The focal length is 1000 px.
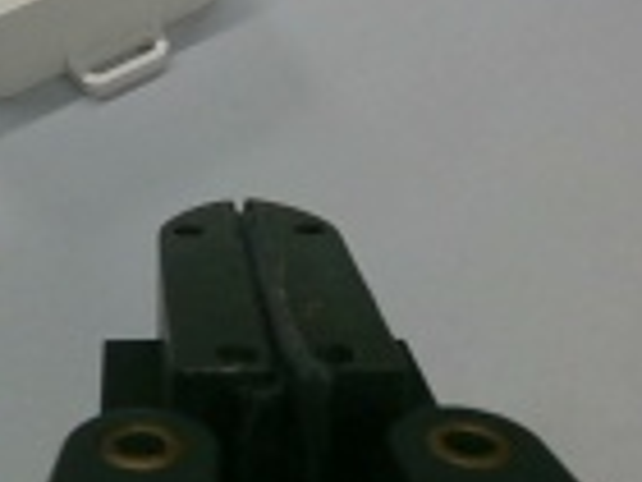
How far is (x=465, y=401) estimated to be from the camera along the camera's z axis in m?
0.20

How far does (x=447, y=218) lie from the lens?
0.702 feet

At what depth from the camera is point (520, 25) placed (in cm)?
24.4

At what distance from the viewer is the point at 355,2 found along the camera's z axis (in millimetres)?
240

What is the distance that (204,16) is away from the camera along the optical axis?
230 millimetres

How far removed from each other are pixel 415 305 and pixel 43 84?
93 millimetres

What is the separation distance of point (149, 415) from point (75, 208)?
13.3 centimetres

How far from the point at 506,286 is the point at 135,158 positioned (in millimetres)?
81

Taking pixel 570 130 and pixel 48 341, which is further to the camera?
pixel 570 130

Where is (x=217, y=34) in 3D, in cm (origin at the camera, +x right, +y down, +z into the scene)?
(-2.4, -4.8, 22.9)

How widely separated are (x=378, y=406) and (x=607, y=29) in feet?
0.61

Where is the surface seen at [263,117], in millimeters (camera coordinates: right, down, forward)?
(-13, -27, 220)

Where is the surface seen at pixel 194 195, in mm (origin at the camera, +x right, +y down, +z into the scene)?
(-27, -10, 208)

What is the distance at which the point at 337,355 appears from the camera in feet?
0.28

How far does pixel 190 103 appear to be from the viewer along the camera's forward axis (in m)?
0.22

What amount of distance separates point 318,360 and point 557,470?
0.02 metres

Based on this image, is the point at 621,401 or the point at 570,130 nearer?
the point at 621,401

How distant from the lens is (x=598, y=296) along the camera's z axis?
0.21 m

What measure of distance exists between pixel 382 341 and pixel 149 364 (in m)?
0.02

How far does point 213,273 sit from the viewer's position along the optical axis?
0.10 meters
